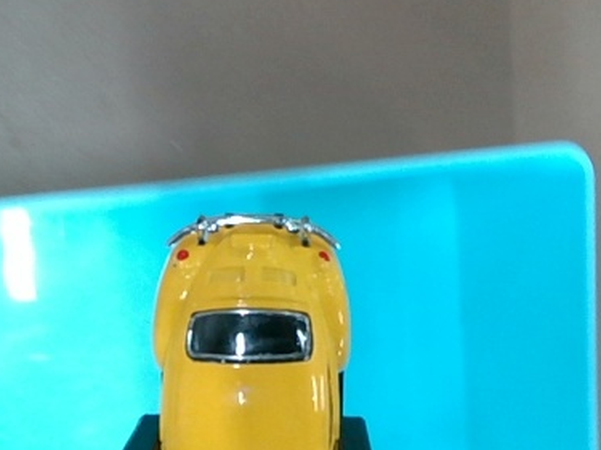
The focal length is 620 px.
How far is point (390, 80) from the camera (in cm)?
33.1
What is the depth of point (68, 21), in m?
0.291
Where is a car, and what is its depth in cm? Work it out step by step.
Position in the image: (249, 338)
Opposite edges: (162, 404), (340, 404)
Span in the image = 340 - 162 = 178 px
Actual span: about 4.1 cm
Depth = focal length * actual span / span in the image = 620 * 4.1 / 178 = 14.3 cm
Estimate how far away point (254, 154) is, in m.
0.318
